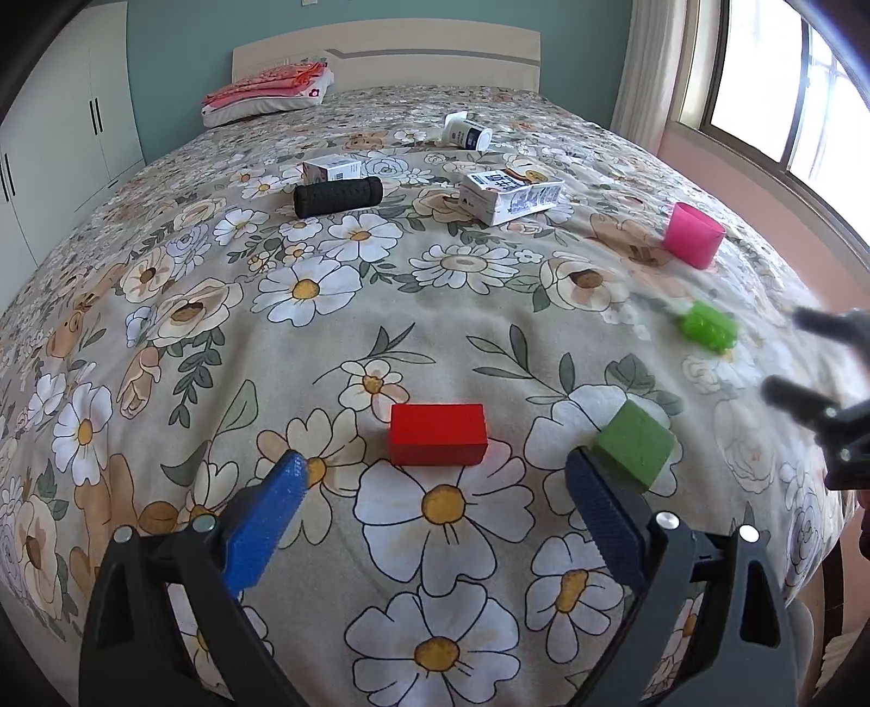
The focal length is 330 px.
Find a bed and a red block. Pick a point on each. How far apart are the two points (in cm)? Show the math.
Bed: at (163, 348), depth ≈ 17.6 cm
Red block: at (437, 433), depth ≈ 13.2 cm
Offset across the image ≈ 19.9 cm
Depth offset = 17.6 − 13.2 = 4.4 cm
Distance = √(offset across the image² + depth offset²) = √(19.9² + 4.4²) = 20.4 cm
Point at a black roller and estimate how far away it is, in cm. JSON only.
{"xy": [337, 196], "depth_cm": 27.9}
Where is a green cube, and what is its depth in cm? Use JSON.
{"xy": [633, 446], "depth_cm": 11.3}
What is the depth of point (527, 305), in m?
0.21
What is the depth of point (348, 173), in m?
0.30
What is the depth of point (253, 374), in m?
0.16
